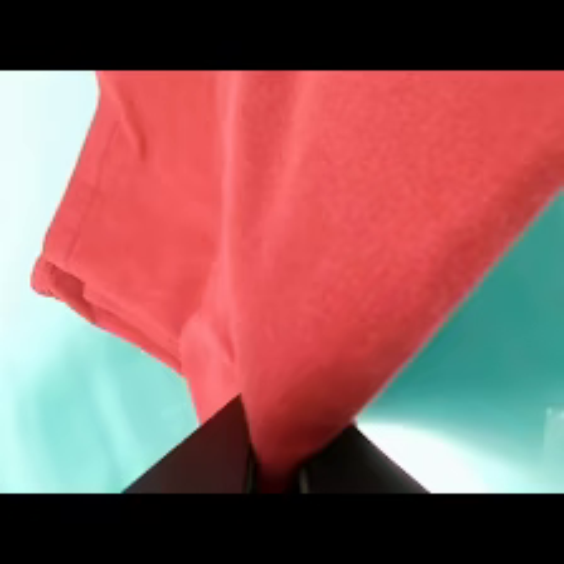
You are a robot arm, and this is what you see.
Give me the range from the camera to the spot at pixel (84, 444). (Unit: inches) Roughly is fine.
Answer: approx. 17 inches
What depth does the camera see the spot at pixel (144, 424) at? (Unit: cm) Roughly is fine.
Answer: approx. 39 centimetres
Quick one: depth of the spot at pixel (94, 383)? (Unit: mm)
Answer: approx. 414 millimetres
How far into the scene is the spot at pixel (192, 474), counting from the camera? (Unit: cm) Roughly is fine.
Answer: approx. 11 centimetres
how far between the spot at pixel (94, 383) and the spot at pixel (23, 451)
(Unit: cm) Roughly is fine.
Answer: approx. 10 centimetres
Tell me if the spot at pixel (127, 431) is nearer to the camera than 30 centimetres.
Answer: no
